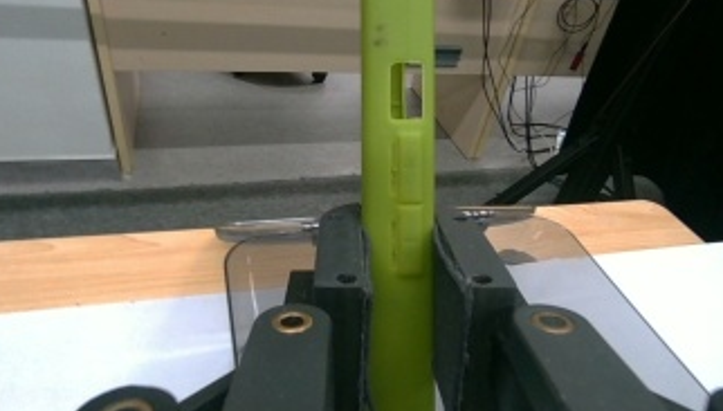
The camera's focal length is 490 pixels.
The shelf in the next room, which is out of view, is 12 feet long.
[request] Tell me how far into the scene pixel (158, 104) sits, measured from the camera.
[reply] approximately 1.79 m
[request] Tell me the distance from the camera to the green case seen at (398, 185).
[reply] approximately 0.09 m
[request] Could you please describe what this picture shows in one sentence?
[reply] A dark gripper holds a long lime-green object with a cutout above a wooden and white tabletop, with office furniture in the background.
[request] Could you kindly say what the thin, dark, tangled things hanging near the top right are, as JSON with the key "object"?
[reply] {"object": "cables"}
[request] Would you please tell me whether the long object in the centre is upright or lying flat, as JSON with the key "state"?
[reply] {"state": "upright"}
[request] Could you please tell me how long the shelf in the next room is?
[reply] 12 feet
